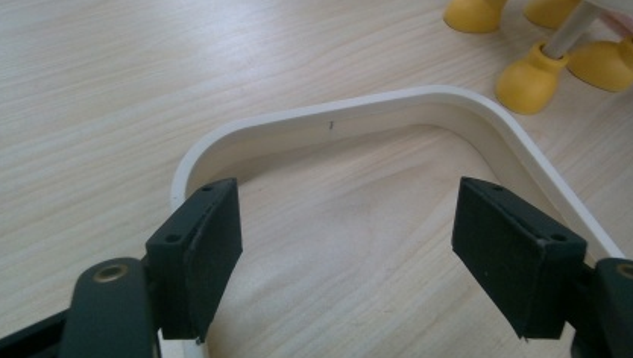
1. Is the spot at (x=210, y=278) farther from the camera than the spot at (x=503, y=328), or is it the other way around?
the spot at (x=503, y=328)
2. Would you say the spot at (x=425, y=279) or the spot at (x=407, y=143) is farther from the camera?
the spot at (x=407, y=143)
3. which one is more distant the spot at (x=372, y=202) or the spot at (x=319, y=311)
the spot at (x=372, y=202)
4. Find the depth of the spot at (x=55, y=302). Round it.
about 14 centimetres
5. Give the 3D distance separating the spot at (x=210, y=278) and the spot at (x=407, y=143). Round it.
about 15 centimetres
